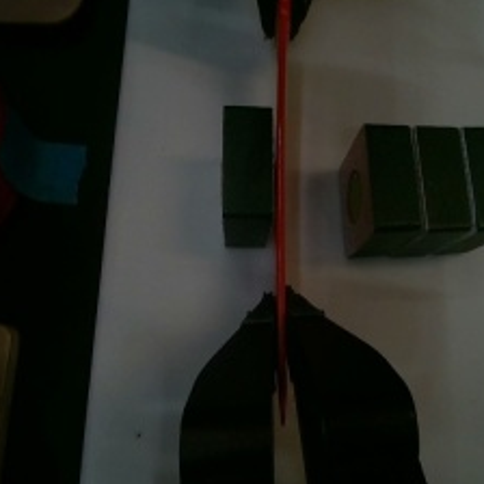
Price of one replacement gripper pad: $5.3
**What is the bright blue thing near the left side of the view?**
It looks like a piece of blue tape.

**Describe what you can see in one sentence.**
In a dim view, dark gripper fingers hold a thin red object over a white surface, with a dark green block on one side of it and a row of similar blocks on the other.

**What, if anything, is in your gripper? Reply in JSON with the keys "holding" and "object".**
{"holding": true, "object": "long, thin red object"}

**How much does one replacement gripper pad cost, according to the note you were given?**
$5.3

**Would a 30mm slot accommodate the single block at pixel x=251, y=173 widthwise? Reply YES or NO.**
YES

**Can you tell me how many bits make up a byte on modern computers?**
Eight bits

